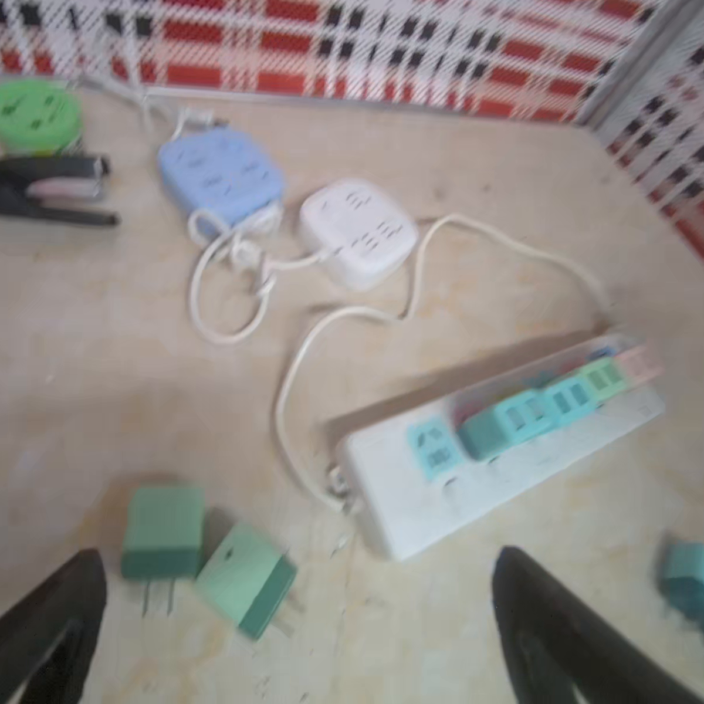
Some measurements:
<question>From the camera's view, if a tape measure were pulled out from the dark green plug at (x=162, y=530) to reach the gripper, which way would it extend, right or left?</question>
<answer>Right.</answer>
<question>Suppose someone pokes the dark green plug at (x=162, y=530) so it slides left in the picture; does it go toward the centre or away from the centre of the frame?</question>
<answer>Away from the centre.</answer>
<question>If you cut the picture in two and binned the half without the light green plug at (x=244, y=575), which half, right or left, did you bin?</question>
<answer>Right.</answer>
